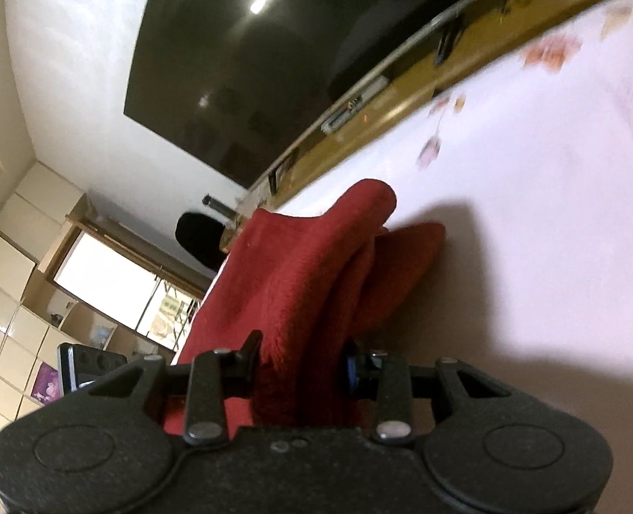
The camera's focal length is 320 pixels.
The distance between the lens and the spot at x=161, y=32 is 67.7 centimetres.
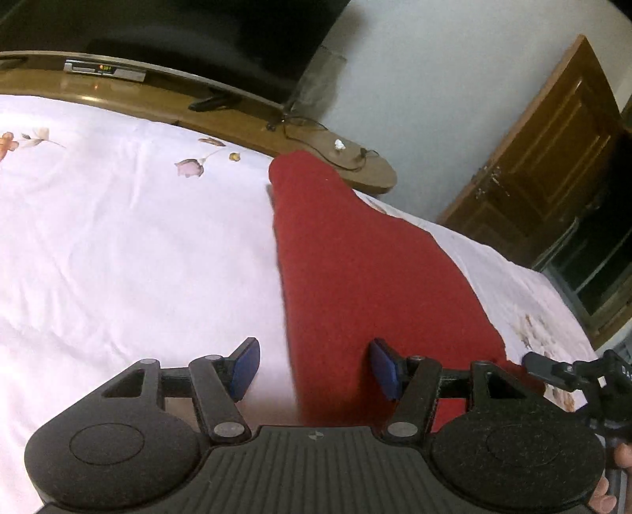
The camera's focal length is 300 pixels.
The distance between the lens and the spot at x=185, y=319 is 14.9 centimetres.
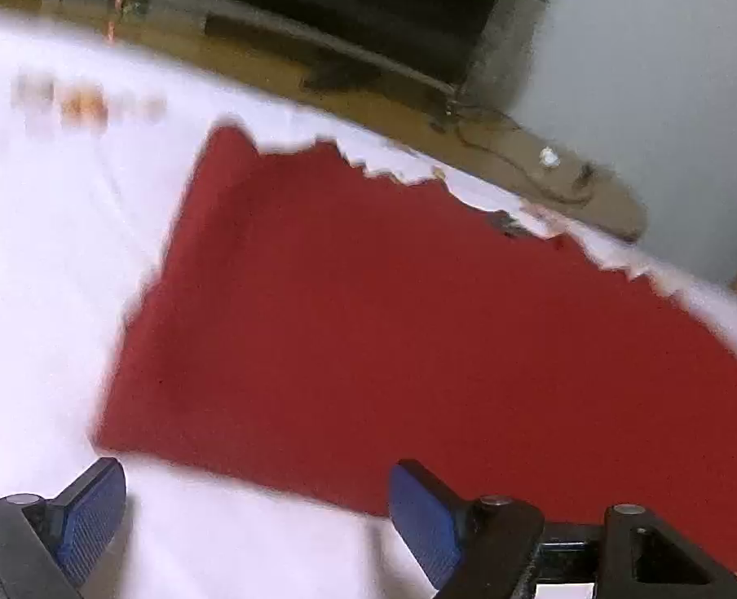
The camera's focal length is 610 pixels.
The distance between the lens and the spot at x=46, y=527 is 9.0 centimetres.
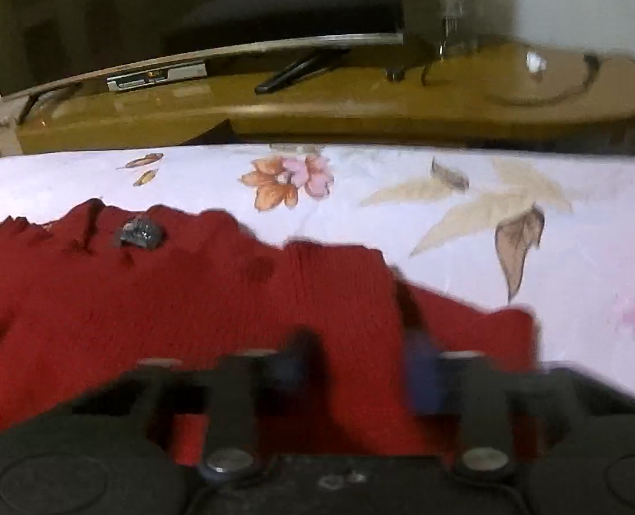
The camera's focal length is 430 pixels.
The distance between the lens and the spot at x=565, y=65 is 61.0 centimetres.
